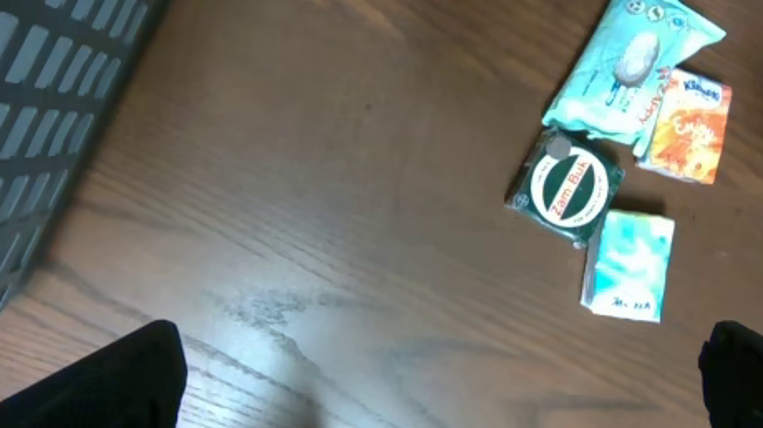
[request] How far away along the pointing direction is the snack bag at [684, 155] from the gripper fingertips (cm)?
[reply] Around 27.5 centimetres to go.
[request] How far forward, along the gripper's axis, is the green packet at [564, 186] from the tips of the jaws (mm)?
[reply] Approx. 262 millimetres.
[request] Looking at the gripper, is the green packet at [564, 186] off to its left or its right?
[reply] I'm going with right.
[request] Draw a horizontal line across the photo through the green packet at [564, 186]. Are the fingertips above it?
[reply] No.
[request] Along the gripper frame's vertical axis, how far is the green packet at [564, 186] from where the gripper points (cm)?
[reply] Go 10.8 centimetres down.
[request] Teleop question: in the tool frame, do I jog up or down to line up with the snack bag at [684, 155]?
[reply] The gripper should go down.
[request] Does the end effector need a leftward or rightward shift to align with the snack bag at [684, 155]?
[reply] Hmm, right.
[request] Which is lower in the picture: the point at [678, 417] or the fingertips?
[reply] In the picture, the point at [678, 417] appears lower than the fingertips.
